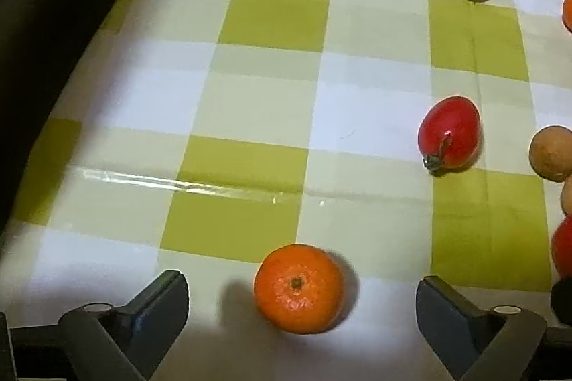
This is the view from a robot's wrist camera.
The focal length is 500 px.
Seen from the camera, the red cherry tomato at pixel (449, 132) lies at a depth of eight inches.
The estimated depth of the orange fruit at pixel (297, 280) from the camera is seven inches.
